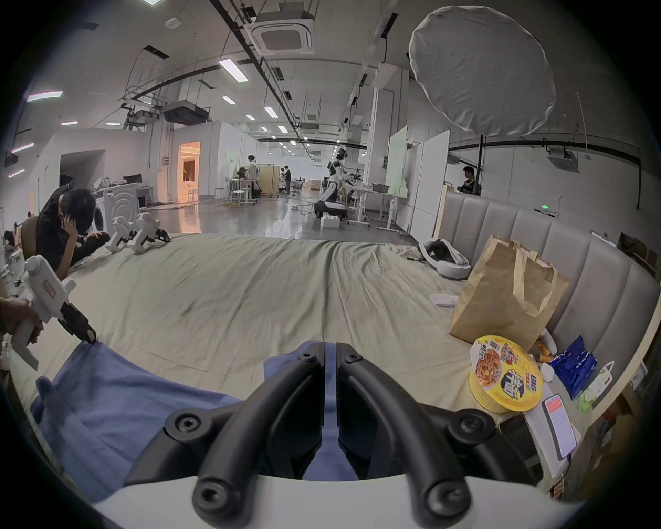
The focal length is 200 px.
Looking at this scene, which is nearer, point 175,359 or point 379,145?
point 175,359

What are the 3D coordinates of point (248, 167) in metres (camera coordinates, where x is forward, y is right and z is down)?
(5.276, -2.538, -3.014)

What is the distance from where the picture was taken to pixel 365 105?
16.806 feet

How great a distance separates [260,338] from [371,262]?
1.769ft

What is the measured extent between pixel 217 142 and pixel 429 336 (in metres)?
7.621

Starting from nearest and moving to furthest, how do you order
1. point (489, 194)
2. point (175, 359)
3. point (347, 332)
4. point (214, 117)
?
point (175, 359)
point (347, 332)
point (214, 117)
point (489, 194)

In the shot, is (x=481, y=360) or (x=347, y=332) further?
(x=347, y=332)

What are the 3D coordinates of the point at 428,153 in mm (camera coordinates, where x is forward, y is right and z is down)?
(2565, 1577, -1797)

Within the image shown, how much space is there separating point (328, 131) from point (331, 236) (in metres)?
5.323

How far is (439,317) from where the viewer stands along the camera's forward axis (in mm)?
458

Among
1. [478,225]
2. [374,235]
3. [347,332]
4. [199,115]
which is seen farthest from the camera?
[199,115]

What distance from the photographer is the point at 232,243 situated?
808mm

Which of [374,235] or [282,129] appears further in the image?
[282,129]

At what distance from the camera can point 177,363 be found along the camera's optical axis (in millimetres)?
243

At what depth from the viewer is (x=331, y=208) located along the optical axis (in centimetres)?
389.0

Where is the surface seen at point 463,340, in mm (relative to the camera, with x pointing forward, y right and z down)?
(377, 318, 180)

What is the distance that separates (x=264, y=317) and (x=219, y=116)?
8.209 meters

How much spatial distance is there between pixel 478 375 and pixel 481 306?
15.6 cm

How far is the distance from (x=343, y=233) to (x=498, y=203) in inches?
107.05

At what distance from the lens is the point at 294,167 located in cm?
617.9

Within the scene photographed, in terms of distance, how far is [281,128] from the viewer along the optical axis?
5.874 metres

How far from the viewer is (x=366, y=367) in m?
0.077

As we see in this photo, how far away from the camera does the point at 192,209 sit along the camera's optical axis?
4.497 m
